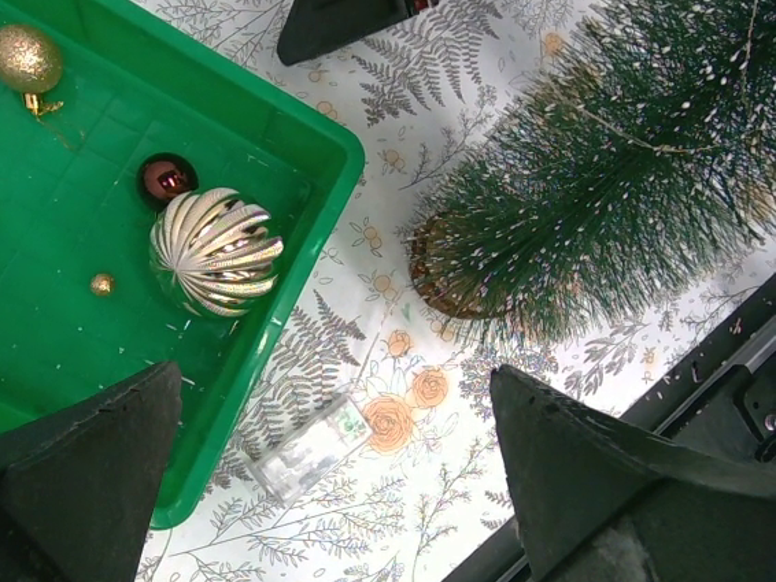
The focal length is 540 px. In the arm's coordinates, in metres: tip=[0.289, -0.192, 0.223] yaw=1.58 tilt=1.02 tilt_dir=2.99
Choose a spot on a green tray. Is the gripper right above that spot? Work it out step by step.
Green tray: at (15, 340)
Spot straight below the gripper: (262, 372)
Error right in the image ≈ -0.140 m
Error up in the image ≈ 0.017 m
Image right, in the arm's axes = (cos(yaw), sin(yaw)) = (cos(1.58), sin(1.58)) = (-0.009, 1.000)
Image up, in the arm's axes = (-sin(yaw), cos(yaw)) = (-1.000, -0.009)
Move = error right · image right + error up · image up = -0.140 · (-0.009, 1.000) + 0.017 · (-1.000, -0.009) = (-0.016, -0.140) m
New position = tip + move = (0.289, -0.192) + (-0.016, -0.140) = (0.273, -0.332) m
Length of the move = √((-0.016)² + (-0.140)²) = 0.141 m
Lined up (within 0.02 m)? 0.141 ≥ 0.02, so no
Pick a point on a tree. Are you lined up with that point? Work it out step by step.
Tree: at (621, 178)
Spot straight below the gripper: (262, 372)
Error right in the image ≈ 0.120 m
Error up in the image ≈ 0.077 m
Image right, in the arm's axes = (cos(yaw), sin(yaw)) = (cos(1.58), sin(1.58)) = (-0.009, 1.000)
Image up, in the arm's axes = (-sin(yaw), cos(yaw)) = (-1.000, -0.009)
Move = error right · image right + error up · image up = 0.120 · (-0.009, 1.000) + 0.077 · (-1.000, -0.009) = (-0.078, 0.119) m
New position = tip + move = (0.289, -0.192) + (-0.078, 0.119) = (0.211, -0.073) m
Length of the move = √((-0.078)² + 0.119²) = 0.142 m
Lined up (within 0.02 m)? 0.142 ≥ 0.02, so no
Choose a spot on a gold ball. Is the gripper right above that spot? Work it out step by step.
Gold ball: at (25, 55)
Spot straight below the gripper: (262, 372)
Error right in the image ≈ -0.138 m
Error up in the image ≈ 0.177 m
Image right, in the arm's axes = (cos(yaw), sin(yaw)) = (cos(1.58), sin(1.58)) = (-0.009, 1.000)
Image up, in the arm's axes = (-sin(yaw), cos(yaw)) = (-1.000, -0.009)
Move = error right · image right + error up · image up = -0.138 · (-0.009, 1.000) + 0.177 · (-1.000, -0.009) = (-0.176, -0.140) m
New position = tip + move = (0.289, -0.192) + (-0.176, -0.140) = (0.113, -0.332) m
Length of the move = √((-0.176)² + (-0.140)²) = 0.225 m
Lined up (within 0.02 m)? 0.225 ≥ 0.02, so no
